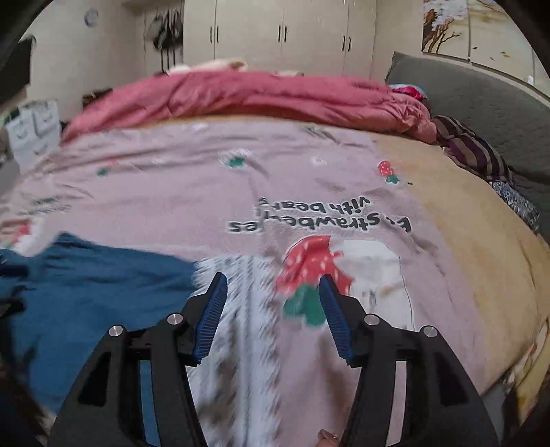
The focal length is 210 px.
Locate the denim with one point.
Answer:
(86, 285)

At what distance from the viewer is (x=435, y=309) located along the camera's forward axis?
15.5 cm

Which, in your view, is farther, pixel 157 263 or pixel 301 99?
pixel 301 99

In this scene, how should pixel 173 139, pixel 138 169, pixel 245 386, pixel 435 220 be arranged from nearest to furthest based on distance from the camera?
1. pixel 245 386
2. pixel 435 220
3. pixel 138 169
4. pixel 173 139

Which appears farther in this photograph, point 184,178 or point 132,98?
point 132,98

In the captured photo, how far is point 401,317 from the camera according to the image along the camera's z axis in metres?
0.154

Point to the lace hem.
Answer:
(248,309)

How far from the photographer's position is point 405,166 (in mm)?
437

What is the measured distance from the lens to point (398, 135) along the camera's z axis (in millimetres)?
699

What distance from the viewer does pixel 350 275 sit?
0.612 feet

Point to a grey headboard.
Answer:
(481, 113)

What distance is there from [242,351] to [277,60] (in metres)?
2.760

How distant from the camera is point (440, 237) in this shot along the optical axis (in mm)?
240

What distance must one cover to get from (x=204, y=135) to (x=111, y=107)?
0.617 meters

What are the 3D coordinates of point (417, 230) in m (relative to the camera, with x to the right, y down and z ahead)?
(0.199, 0.006, 0.243)

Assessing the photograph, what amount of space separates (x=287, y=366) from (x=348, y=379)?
0.047 m

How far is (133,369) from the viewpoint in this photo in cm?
5.3

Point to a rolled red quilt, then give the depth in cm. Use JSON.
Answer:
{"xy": [258, 93], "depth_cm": 65.1}

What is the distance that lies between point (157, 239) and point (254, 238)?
0.117 m

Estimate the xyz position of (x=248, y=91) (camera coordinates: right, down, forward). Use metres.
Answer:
(-0.090, -0.488, 0.652)

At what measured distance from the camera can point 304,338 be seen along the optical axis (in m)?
0.139
